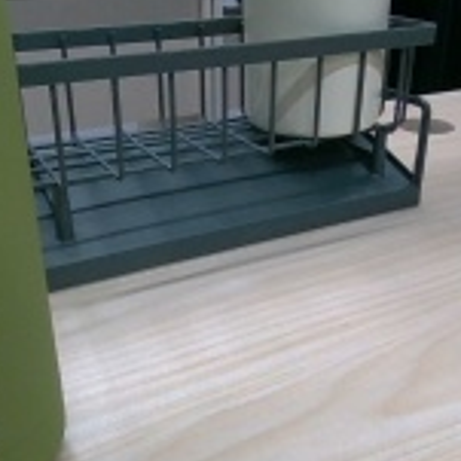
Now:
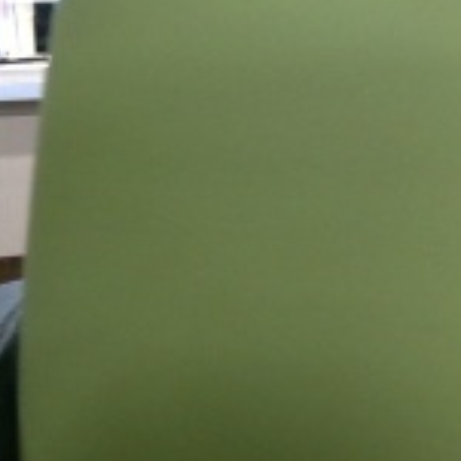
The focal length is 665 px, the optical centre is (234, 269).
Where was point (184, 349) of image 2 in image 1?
out of view
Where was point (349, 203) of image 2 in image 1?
out of view
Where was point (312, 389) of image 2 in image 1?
out of view
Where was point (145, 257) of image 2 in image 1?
out of view
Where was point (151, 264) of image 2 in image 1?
out of view
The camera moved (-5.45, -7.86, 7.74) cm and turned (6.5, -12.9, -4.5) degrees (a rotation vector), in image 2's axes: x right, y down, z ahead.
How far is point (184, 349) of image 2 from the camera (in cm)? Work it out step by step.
Match in image 1: out of view, so can't triangulate
Estimated depth ≈ 6.1 cm
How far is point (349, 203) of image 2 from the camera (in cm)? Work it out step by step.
Match in image 1: out of view, so can't triangulate
Estimated depth ≈ 5.9 cm
